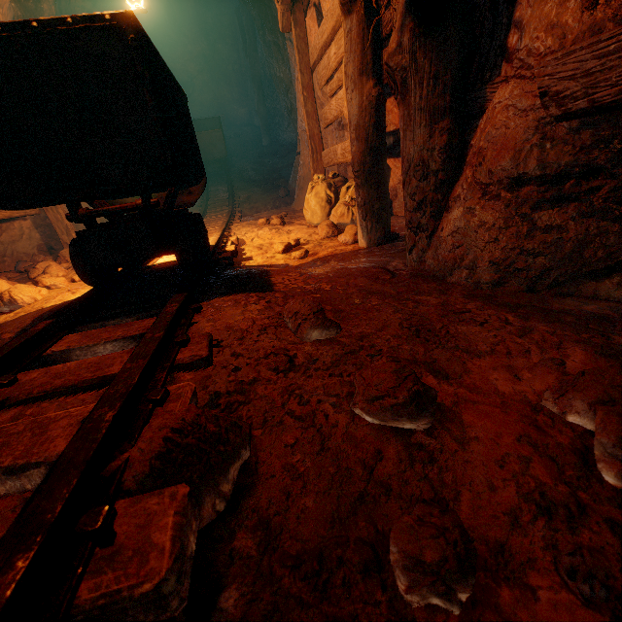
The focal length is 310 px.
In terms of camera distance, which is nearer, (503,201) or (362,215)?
(503,201)

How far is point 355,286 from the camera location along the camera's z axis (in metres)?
1.98

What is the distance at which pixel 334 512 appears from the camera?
31.9 inches

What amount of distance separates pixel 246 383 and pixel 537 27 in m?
1.88

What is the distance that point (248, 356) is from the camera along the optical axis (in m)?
1.35

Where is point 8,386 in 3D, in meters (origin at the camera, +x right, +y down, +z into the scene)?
(-1.23, 0.30, 1.26)

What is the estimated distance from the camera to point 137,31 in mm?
1505

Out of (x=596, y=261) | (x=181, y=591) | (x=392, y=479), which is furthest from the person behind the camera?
(x=596, y=261)

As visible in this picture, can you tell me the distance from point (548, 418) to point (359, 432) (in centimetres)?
56

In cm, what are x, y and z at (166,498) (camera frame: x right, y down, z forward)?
(-31, 41, 68)

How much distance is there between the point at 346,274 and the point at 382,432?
1356mm

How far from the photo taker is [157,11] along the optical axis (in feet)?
38.4

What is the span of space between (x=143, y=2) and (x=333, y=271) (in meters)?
5.28

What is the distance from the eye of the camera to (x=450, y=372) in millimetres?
1115

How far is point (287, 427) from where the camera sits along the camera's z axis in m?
1.02

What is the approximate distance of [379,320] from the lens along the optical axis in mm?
1529

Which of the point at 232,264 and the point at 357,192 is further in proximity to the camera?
the point at 232,264

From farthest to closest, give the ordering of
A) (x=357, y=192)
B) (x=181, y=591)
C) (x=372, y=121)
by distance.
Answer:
(x=357, y=192)
(x=372, y=121)
(x=181, y=591)

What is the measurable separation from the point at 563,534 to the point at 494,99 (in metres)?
1.82

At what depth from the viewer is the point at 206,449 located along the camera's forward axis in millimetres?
810

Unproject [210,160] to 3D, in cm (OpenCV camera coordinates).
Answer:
(-308, -459, 951)

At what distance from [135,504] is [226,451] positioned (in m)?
0.23
